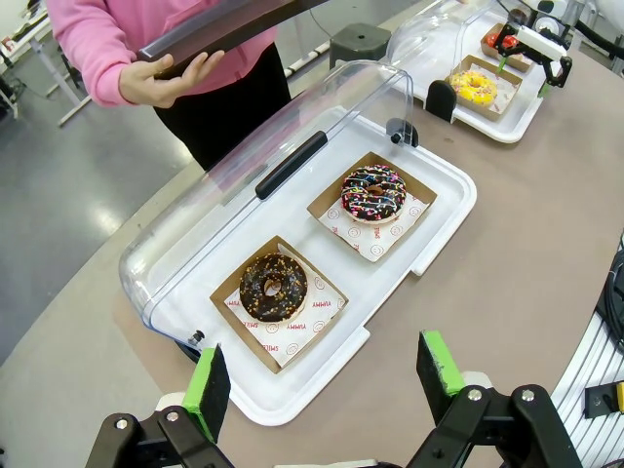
1. Depth estimate for the chocolate sprinkled donut at (372, 191), please. [inches] No need to be exact.
19 in
2. hey which is further back, pixel (19, 305) or pixel (536, 58)
Pixel (19, 305)
3. Which of pixel (400, 196) and pixel (375, 138) is at the front, depth-wise?
Pixel (400, 196)
4. I want to know how far pixel (524, 296) is from the camera. [inches] No need to be exact.
17 in
5. Is the chocolate nut donut at (274, 285) at less than 10 in from the camera? Yes or no?
No
